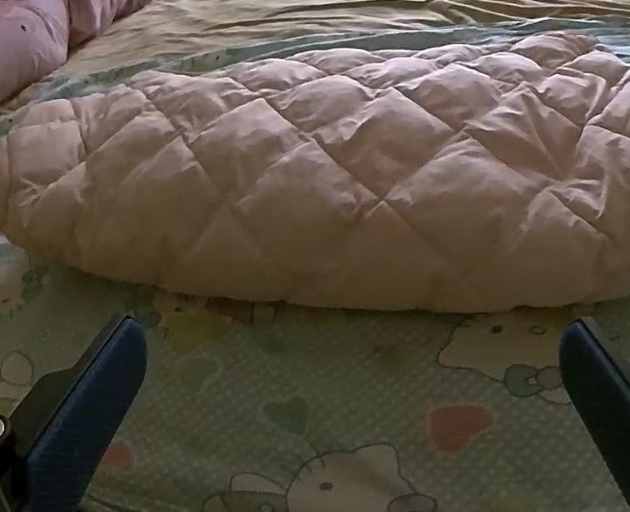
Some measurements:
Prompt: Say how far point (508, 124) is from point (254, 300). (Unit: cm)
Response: Approximately 21.1 centimeters

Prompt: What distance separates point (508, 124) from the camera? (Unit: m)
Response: Approximately 0.309 meters

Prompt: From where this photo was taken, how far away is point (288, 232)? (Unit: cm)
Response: Approximately 30.3 centimeters

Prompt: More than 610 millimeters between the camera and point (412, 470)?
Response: No

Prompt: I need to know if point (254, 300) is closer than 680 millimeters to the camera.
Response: Yes

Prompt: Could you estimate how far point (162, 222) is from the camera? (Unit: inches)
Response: Approximately 12.9 inches

